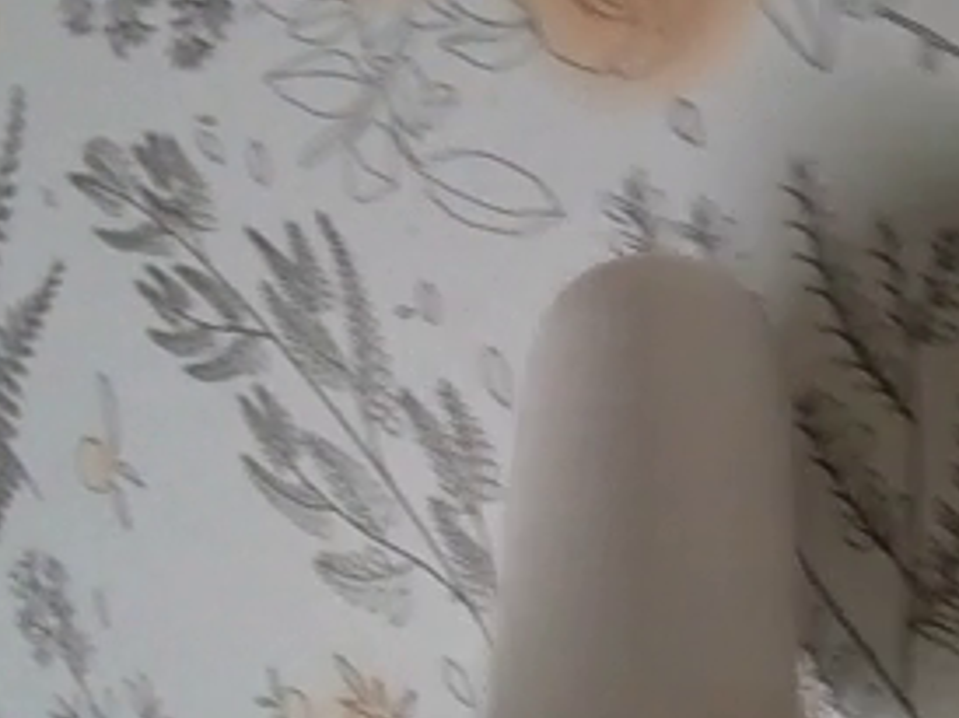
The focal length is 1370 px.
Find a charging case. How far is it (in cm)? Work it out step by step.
Location: (642, 628)
Endpoints: (495, 656), (796, 656)
Size in pixels = 796 - 495 = 301 px
Physical size ≈ 2.1 cm
Depth = focal length · physical size / size in pixels = 1370 · 2.1 / 301 = 9.6 cm
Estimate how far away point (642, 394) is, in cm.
10.6
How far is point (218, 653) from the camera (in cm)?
18.7
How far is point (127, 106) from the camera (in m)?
0.193
